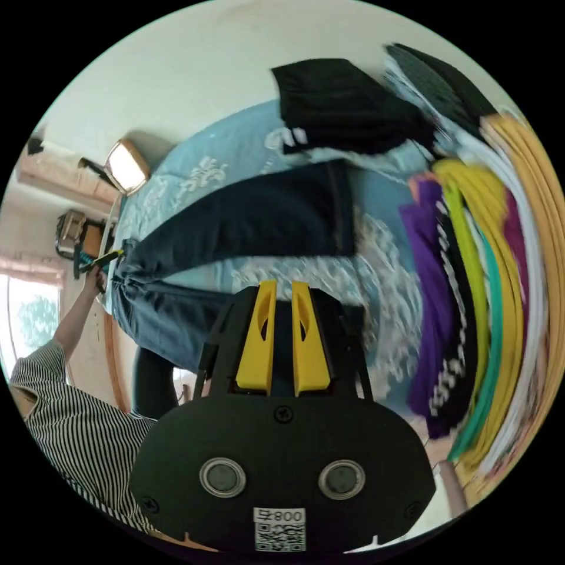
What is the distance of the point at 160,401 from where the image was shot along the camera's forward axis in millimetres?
382

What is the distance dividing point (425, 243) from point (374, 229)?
9.2 cm

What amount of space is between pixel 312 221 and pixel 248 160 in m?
0.284

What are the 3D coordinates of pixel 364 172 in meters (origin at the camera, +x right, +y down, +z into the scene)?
(0.158, -0.229, 0.261)

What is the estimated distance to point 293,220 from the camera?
0.968 feet

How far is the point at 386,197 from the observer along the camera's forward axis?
9.60 inches

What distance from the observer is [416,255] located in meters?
0.198

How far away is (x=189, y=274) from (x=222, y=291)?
0.421 feet

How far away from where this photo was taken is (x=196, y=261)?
0.376 metres

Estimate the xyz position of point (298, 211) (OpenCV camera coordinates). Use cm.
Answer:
(2.4, -14.3, 29.3)

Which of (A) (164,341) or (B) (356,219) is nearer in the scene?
(B) (356,219)

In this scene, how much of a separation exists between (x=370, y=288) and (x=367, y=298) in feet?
0.052

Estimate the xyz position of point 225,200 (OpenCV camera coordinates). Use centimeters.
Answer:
(-14.6, -21.1, 35.4)

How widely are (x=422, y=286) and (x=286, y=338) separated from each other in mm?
234

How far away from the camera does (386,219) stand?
0.793 feet

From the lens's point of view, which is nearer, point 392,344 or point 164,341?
point 392,344

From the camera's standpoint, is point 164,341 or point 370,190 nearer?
point 370,190

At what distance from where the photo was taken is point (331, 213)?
10.67 inches

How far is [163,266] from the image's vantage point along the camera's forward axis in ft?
1.398

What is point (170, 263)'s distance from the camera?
1.363ft

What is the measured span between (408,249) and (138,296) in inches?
29.97
